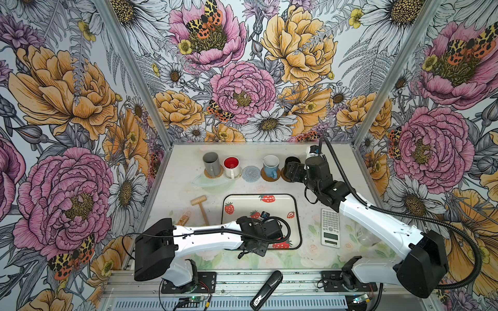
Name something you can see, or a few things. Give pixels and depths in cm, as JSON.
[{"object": "scratched brown wooden coaster", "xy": [282, 171], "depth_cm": 108.9}, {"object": "white calculator", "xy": [330, 233], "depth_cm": 86.5}]
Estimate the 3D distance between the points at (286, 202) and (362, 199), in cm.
47.8
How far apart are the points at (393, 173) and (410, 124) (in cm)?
24.3
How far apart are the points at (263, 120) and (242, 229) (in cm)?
75.5
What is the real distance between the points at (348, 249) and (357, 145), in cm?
70.0
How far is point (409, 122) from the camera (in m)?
0.86
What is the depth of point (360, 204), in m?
0.52
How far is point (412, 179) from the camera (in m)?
0.85
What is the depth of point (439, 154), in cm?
72.2
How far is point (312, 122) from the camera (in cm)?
117.4
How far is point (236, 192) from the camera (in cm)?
101.2
